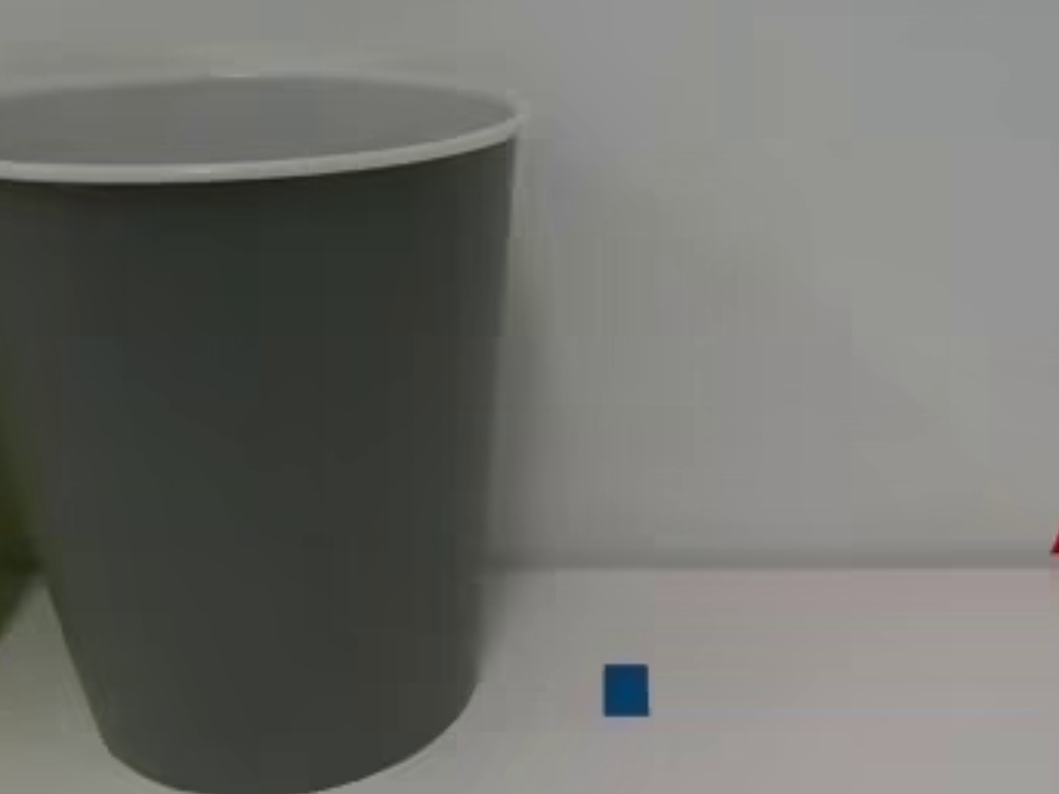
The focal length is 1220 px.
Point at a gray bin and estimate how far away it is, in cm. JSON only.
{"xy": [242, 406], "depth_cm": 36.0}
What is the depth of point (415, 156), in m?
0.345
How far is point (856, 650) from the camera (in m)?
0.538
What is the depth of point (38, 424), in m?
0.372
